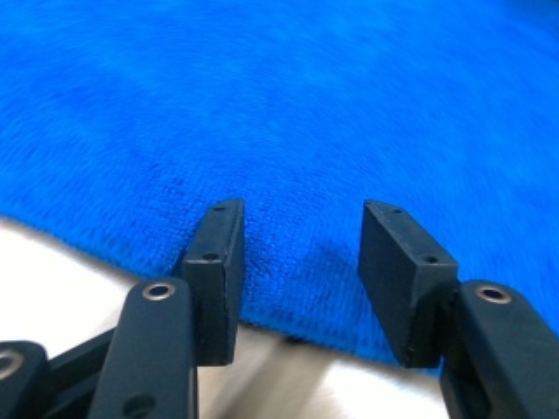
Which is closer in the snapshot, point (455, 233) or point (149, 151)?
point (149, 151)

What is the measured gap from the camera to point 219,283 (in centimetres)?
7.4

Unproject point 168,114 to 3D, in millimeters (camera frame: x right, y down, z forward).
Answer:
(-44, -38, 150)

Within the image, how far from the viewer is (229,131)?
0.16m

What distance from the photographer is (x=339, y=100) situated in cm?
18.2

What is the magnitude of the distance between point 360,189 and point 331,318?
6.9 centimetres

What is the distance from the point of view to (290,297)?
11.1cm

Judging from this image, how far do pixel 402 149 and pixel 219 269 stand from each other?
0.427 feet

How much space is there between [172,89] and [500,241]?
0.15 meters

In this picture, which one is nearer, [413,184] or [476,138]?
[413,184]

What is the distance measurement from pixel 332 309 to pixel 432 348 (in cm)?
3.6

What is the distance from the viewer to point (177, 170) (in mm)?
132

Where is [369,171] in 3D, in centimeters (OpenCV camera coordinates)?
(3.9, -1.6, 16.6)

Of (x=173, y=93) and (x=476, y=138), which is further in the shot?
(x=476, y=138)

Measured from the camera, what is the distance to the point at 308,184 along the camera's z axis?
0.500 feet

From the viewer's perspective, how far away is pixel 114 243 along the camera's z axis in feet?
0.33

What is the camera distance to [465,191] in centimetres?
17.1

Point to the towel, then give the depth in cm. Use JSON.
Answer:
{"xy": [290, 105], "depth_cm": 17.2}
